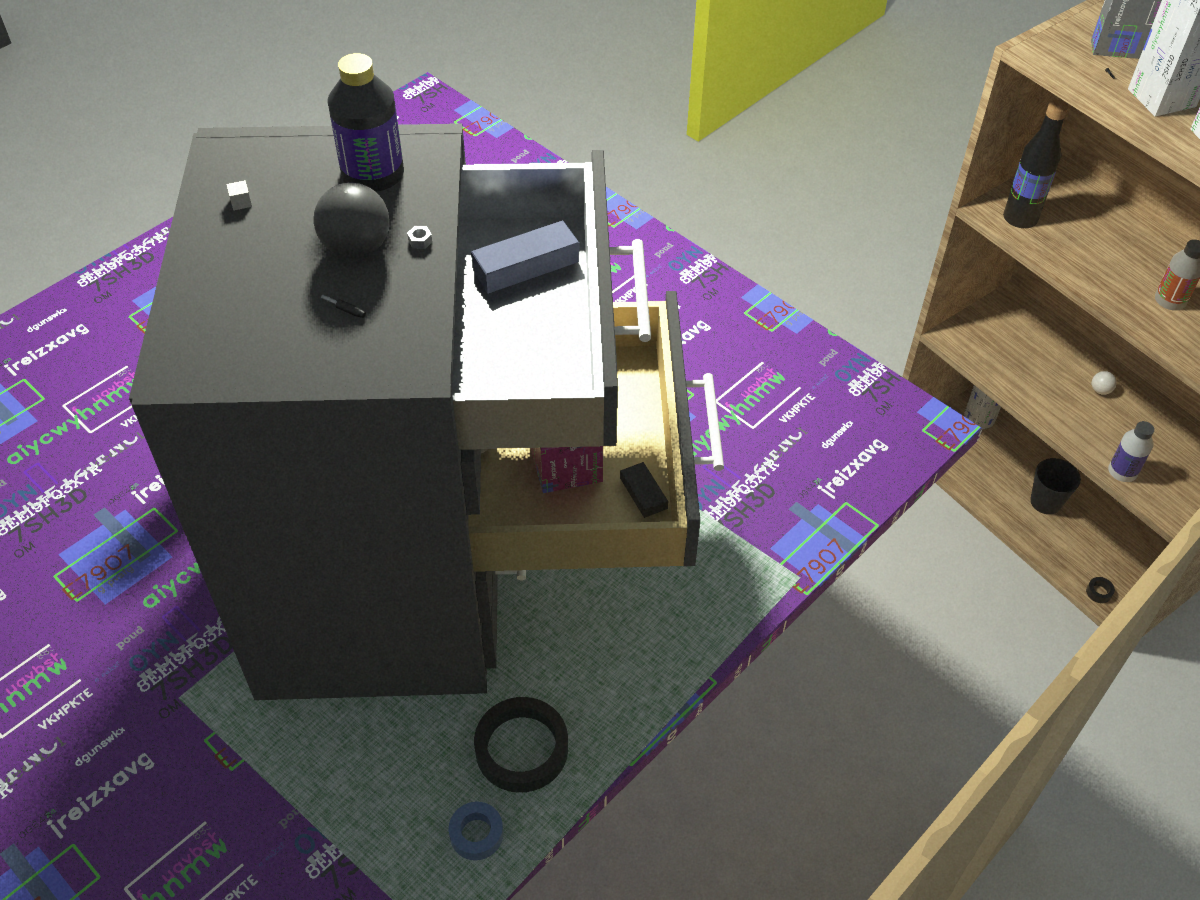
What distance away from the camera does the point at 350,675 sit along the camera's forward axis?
144.9 centimetres

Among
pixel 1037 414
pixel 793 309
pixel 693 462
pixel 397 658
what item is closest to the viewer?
pixel 693 462

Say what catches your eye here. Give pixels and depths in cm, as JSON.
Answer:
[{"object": "block", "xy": [239, 195], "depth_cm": 122.2}]

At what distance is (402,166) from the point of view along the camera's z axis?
1261 millimetres

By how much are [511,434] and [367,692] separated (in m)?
0.46

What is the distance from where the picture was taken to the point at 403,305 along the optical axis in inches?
45.55

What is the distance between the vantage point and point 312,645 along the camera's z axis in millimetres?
1395

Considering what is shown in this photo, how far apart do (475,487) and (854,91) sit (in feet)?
8.67

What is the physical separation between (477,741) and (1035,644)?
141.9 cm

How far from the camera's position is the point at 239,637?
137.7 cm

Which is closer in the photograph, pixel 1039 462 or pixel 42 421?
pixel 42 421

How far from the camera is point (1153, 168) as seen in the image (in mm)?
2210

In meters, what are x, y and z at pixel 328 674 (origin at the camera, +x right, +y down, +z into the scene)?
(-0.298, 0.247, 1.445)

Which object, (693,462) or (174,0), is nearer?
(693,462)

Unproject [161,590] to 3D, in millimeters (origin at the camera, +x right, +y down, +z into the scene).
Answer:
(-525, 168, 1575)

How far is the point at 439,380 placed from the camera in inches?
43.40

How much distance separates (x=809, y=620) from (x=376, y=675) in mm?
1241

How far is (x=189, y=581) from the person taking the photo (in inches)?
62.33
